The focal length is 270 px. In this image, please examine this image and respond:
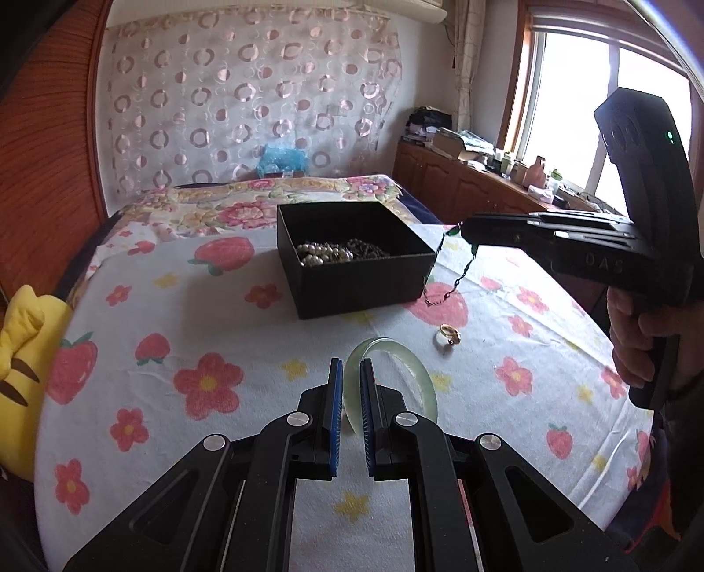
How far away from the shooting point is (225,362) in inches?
7.34

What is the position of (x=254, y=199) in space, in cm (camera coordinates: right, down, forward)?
(-44.0, -45.1, 111.7)

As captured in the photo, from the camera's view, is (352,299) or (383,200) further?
(383,200)

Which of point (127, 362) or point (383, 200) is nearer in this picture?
point (127, 362)

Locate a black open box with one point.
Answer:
(352,260)

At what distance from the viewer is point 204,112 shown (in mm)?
1344

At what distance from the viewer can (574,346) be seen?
0.823 feet

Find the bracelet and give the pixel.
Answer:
(445,282)

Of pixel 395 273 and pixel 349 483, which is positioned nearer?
pixel 349 483

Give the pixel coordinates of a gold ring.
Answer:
(450, 333)

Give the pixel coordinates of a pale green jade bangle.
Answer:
(418,374)

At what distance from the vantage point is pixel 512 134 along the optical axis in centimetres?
146.4

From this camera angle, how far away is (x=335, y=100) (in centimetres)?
163.2

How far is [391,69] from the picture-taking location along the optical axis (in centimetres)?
155.0

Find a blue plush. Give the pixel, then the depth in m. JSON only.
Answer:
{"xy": [282, 161], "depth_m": 1.780}

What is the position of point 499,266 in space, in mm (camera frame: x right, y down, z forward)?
(224, -50, 365)

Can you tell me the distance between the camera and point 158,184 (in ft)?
4.958

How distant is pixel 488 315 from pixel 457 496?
259 mm

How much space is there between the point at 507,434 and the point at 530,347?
117 mm

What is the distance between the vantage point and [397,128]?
1.933m

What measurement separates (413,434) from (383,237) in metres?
0.274

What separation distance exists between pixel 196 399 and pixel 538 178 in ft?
5.918
